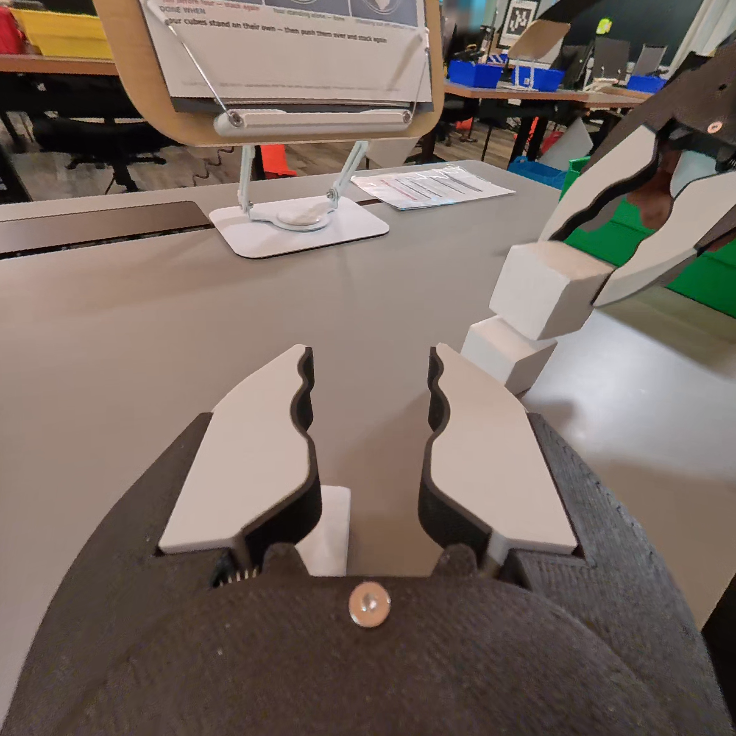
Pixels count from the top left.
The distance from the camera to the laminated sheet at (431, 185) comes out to 68.1 cm.
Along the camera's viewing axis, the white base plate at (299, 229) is 47.2 cm out.
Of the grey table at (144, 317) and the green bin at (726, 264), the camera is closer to the grey table.
